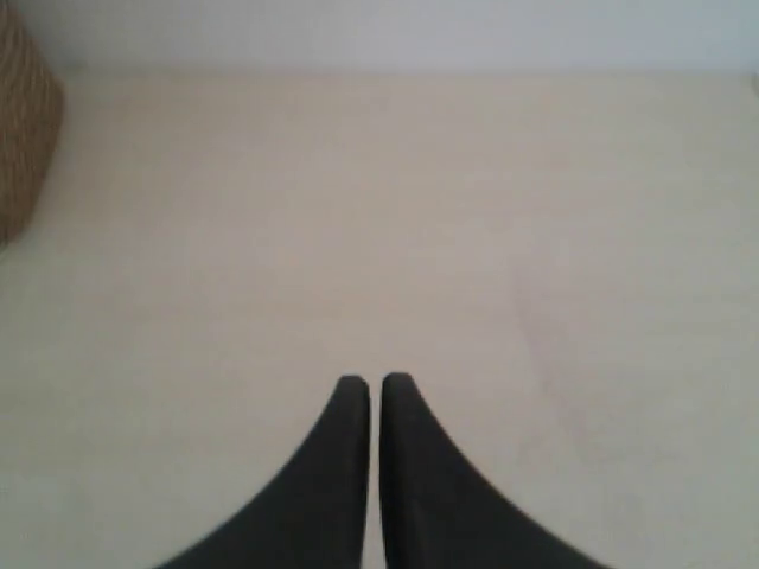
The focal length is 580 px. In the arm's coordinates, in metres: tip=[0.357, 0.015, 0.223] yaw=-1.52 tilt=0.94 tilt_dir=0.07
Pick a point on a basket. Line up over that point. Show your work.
Basket: pixel (24, 142)
Where the gripper would land: (370, 555)
Error right in the image ≈ -0.226 m
Error up in the image ≈ 0.228 m
Image right, in the arm's axes = (cos(yaw), sin(yaw)) = (cos(-1.52), sin(-1.52)) = (0.051, -0.999)
Image up, in the arm's axes = (-sin(yaw), cos(yaw)) = (0.999, 0.051)
Move = error right × image right + error up × image up = -0.226 × (0.051, -0.999) + 0.228 × (0.999, 0.051) = (0.216, 0.237) m
Goal = tip + move = (0.357, 0.015) + (0.216, 0.237) = (0.573, 0.252) m
Length of the move = √(0.216² + 0.237²) = 0.321 m
Lined up to begin with (within 0.02 m)? 0.321 ≥ 0.02, so no
